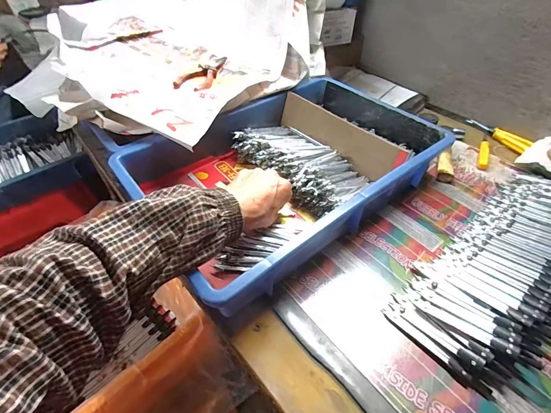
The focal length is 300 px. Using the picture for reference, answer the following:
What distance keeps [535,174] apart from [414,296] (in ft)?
1.088

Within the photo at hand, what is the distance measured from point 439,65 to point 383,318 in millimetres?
556

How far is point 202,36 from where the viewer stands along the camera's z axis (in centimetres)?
62.3

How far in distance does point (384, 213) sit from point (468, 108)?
0.359 metres

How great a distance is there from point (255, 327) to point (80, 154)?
0.627 meters

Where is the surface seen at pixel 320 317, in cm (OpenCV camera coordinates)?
(5.1, 12.7, 34.8)

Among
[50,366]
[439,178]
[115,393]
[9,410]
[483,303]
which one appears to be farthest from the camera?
[439,178]

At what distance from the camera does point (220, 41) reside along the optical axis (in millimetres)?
618

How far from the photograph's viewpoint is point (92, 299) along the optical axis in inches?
9.10

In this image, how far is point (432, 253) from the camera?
0.404 m

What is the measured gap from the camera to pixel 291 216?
45.0 cm

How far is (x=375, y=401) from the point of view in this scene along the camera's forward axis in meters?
0.287

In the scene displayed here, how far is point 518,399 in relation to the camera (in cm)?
28.9

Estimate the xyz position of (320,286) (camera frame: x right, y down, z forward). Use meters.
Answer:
(0.056, 0.099, 0.377)

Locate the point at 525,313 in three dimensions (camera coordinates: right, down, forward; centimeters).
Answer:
(26.2, 11.2, 31.9)

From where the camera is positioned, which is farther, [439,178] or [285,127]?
[285,127]

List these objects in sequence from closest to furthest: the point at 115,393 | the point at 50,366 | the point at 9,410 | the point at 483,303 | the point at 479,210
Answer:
1. the point at 9,410
2. the point at 50,366
3. the point at 483,303
4. the point at 115,393
5. the point at 479,210

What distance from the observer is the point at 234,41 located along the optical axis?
0.616 meters

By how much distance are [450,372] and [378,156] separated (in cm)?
28.7

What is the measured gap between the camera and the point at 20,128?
81.4 centimetres

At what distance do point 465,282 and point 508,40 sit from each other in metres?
0.451

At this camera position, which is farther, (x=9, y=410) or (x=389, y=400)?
(x=389, y=400)
